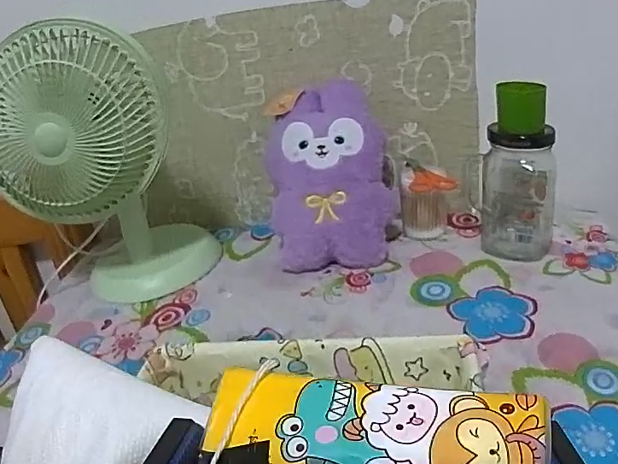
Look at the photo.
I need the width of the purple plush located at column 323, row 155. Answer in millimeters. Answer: Maybe 122 mm.
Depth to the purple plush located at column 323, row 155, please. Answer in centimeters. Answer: The depth is 55.0 cm.
